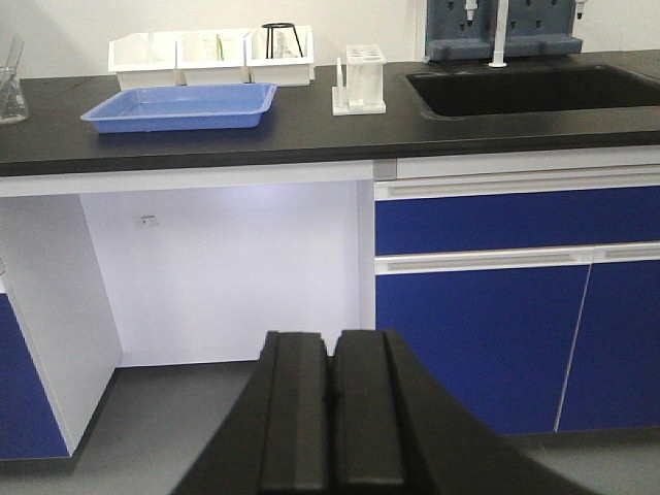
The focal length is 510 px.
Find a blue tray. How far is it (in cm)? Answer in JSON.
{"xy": [134, 108], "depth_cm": 106.9}
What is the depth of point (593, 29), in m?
1.449
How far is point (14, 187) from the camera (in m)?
0.817
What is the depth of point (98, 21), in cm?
139.8
